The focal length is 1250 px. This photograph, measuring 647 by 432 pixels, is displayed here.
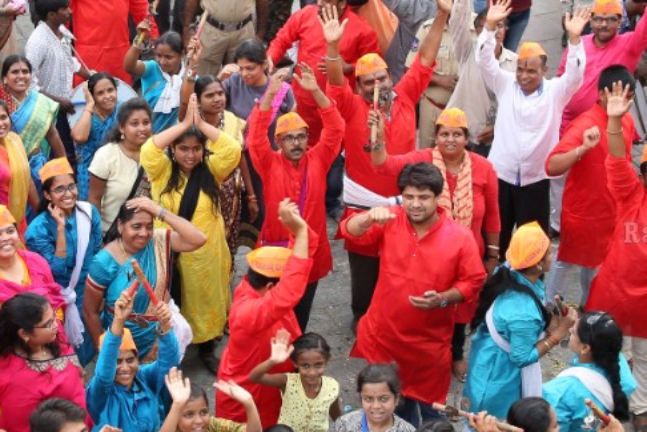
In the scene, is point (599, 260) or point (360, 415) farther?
point (599, 260)

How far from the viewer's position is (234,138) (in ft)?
22.3

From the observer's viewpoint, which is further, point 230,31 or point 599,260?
point 230,31

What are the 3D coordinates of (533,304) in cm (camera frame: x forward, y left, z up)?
(577, -93, -40)

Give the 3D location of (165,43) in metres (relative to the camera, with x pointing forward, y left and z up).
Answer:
(7.58, 0.97, 1.06)

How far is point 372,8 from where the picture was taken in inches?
333

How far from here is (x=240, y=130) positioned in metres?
6.98

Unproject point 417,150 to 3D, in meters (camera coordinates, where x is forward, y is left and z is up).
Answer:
(7.77, -0.56, 0.40)

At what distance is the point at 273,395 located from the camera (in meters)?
5.94

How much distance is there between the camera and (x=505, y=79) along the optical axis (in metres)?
7.48

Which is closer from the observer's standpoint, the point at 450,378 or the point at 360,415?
the point at 360,415

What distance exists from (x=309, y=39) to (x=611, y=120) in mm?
1987

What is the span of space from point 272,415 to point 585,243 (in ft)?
7.92

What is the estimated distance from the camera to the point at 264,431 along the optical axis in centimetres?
567

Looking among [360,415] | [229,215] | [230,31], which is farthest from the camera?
[230,31]

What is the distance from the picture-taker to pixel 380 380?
5.21 meters

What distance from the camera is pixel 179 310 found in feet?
21.9

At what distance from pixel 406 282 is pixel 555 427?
147 centimetres

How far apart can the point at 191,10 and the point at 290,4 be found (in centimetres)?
119

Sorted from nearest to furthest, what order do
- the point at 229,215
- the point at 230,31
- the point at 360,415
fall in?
the point at 360,415
the point at 229,215
the point at 230,31

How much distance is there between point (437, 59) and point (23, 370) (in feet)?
12.1

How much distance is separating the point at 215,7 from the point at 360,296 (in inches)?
101

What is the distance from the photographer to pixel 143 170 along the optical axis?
674 cm
